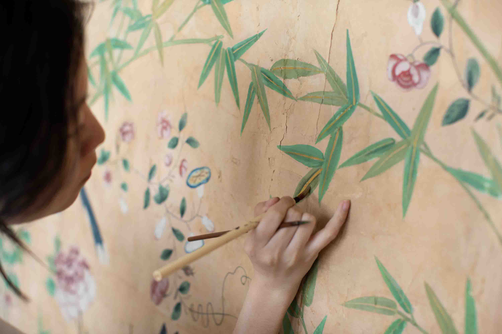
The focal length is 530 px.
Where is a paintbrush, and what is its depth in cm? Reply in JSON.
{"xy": [216, 243], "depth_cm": 53.3}
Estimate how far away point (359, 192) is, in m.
0.576
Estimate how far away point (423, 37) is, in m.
0.525
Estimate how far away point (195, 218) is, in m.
0.724
